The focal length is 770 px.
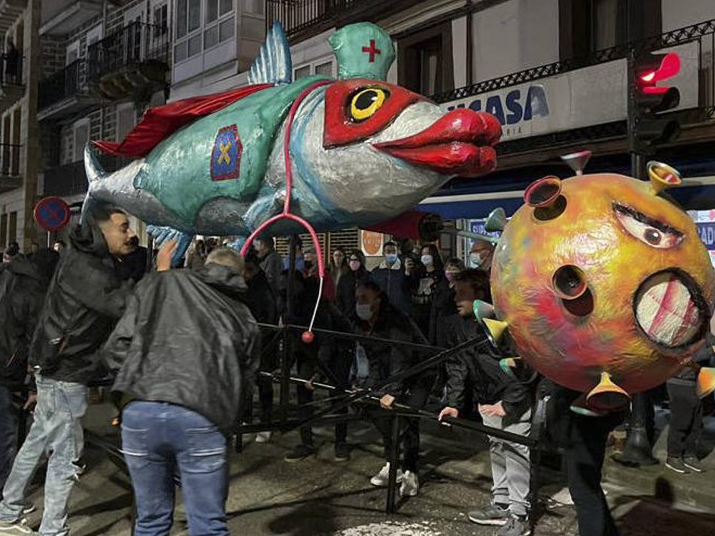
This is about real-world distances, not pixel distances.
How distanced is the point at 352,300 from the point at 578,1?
5686 millimetres

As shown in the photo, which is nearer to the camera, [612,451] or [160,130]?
[160,130]

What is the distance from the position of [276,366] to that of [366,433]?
121cm

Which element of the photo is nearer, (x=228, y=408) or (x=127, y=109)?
(x=228, y=408)

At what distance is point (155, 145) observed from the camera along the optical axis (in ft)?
14.2

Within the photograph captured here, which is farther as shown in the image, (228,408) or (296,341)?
(296,341)

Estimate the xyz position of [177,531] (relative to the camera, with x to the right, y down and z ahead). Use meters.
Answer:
(-1.08, 1.58, 4.64)

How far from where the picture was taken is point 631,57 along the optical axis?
6391 millimetres

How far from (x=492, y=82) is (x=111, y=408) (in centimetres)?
707

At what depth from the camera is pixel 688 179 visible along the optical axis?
8998 mm

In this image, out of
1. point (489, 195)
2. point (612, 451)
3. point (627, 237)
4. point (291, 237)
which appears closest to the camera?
point (627, 237)

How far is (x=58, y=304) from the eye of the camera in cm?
439

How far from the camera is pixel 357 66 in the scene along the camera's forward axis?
3689mm

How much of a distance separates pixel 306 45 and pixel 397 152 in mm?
12649

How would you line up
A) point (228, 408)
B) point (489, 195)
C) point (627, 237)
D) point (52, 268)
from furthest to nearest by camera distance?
1. point (489, 195)
2. point (52, 268)
3. point (228, 408)
4. point (627, 237)

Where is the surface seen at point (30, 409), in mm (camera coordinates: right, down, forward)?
(-2297, 999, 5499)

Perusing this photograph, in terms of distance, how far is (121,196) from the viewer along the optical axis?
454cm

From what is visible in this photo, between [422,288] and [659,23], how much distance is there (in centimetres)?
466

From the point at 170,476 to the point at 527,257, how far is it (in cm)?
172

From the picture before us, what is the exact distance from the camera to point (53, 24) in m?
26.0

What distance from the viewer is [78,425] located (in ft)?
14.5

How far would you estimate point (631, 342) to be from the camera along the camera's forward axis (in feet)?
8.12

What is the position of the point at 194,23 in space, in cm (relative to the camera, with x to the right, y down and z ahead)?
(-395, -595, 1908)
